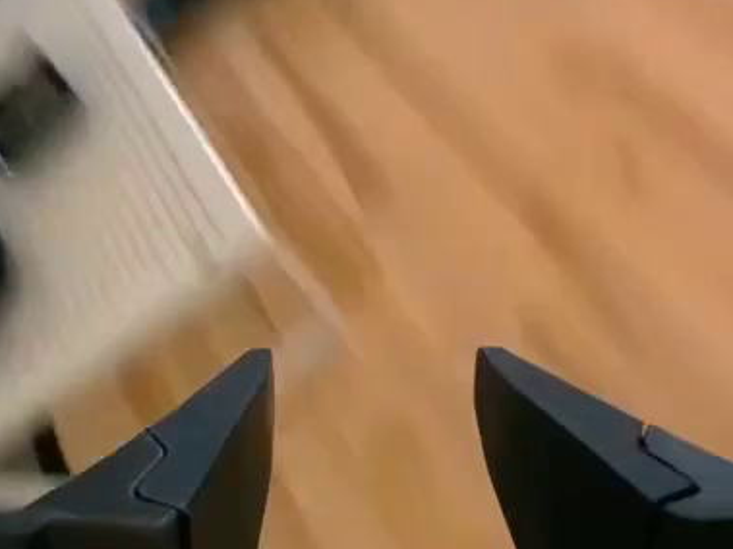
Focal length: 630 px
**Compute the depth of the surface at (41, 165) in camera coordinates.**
I'd say 13.8 inches.

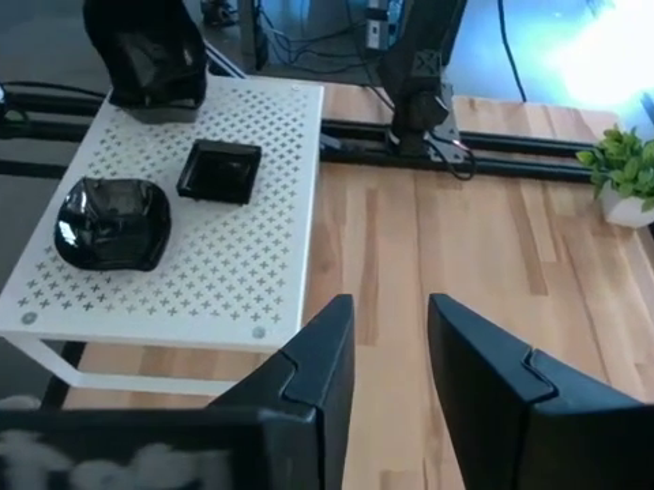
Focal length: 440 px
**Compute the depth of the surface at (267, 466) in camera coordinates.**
I'd say 1.4 inches.

